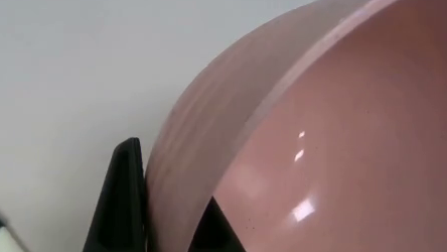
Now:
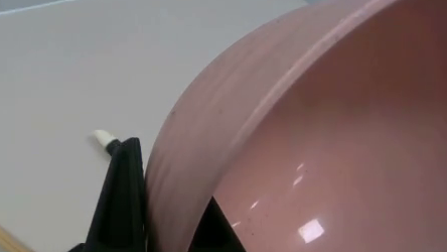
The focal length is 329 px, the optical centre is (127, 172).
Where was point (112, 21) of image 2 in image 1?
out of view
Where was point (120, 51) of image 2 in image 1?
out of view
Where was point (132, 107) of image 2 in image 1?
[10, 123]
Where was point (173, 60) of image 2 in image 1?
[77, 25]
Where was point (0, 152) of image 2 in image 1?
out of view
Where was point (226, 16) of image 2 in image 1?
out of view
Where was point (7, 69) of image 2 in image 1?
out of view
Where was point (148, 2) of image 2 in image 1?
out of view
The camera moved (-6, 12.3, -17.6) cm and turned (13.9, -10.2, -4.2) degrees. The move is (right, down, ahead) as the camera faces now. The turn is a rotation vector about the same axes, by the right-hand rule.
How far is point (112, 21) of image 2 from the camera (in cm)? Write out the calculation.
Match in image 1: out of view, so can't triangulate
Depth by eye ≈ 64.2 cm
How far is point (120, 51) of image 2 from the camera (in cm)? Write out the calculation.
Match in image 1: out of view, so can't triangulate
Depth by eye ≈ 58.2 cm
